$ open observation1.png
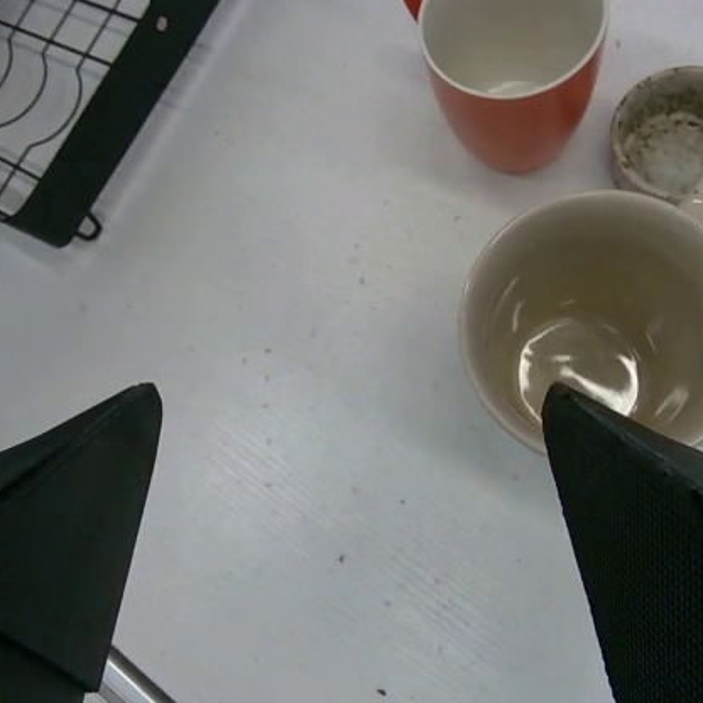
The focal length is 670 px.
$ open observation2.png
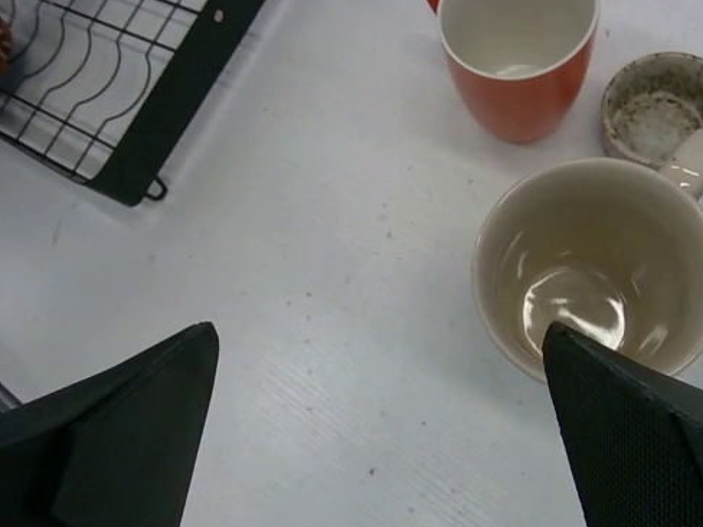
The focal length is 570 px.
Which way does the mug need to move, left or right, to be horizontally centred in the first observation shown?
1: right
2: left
2
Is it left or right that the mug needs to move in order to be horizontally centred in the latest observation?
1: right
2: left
2
